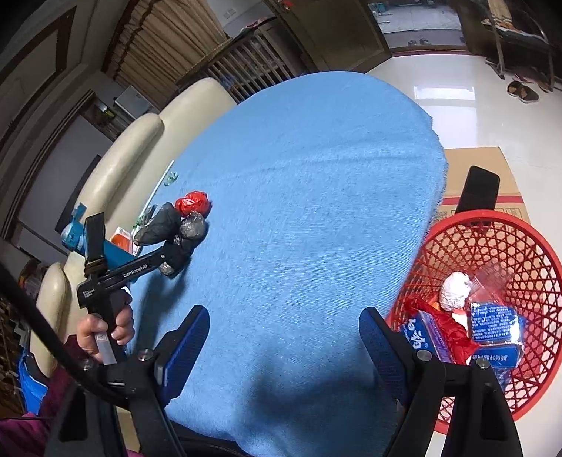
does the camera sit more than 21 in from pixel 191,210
no
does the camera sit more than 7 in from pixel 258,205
yes
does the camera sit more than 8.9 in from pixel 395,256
no
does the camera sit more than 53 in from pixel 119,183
no
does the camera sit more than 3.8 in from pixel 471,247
yes
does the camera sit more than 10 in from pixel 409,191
no
